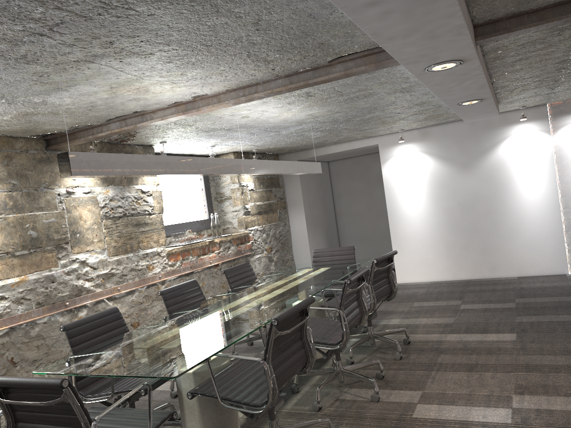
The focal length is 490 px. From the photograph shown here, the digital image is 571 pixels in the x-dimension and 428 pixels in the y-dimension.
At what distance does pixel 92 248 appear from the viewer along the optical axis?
4.24m

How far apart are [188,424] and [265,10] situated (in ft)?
7.45

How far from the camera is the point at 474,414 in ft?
9.45

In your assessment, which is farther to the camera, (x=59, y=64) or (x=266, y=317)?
(x=266, y=317)

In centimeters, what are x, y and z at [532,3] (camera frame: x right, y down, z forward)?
(117, -100, 235)

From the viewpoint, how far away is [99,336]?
123 inches

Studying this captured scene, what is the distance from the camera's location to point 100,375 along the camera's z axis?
2268 mm

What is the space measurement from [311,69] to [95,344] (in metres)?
2.14

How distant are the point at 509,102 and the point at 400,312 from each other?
2679 mm

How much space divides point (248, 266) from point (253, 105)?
1.81 meters

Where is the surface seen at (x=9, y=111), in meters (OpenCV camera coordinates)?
(-1.66, -0.62, 2.97)

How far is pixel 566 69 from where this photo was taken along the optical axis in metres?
3.72

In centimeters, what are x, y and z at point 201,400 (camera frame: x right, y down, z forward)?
(-48, 107, 283)

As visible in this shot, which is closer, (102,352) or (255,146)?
(102,352)

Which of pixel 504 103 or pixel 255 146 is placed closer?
pixel 504 103

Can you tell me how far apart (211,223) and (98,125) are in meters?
2.94

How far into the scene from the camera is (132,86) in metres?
2.82

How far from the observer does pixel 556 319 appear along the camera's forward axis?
4.46 m

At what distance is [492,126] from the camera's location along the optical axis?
254 inches

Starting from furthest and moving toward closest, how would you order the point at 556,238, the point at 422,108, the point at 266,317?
the point at 556,238
the point at 422,108
the point at 266,317

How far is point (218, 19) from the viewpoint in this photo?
2010 mm

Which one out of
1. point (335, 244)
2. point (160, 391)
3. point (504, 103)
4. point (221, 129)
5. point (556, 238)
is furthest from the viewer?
point (335, 244)

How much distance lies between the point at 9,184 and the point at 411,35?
3.01m
